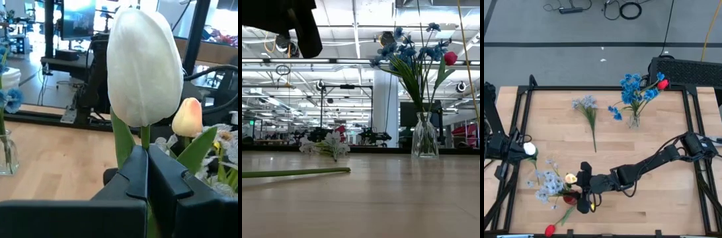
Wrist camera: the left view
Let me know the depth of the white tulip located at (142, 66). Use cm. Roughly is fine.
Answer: About 10 centimeters.
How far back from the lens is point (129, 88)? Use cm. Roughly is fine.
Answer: About 10 centimeters.
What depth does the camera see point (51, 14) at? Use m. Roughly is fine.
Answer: About 1.26 meters.
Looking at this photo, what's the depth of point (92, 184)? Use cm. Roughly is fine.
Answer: About 58 centimeters.
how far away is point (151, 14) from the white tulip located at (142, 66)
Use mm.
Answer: About 26 millimeters.
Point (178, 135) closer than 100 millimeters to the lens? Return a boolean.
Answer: False
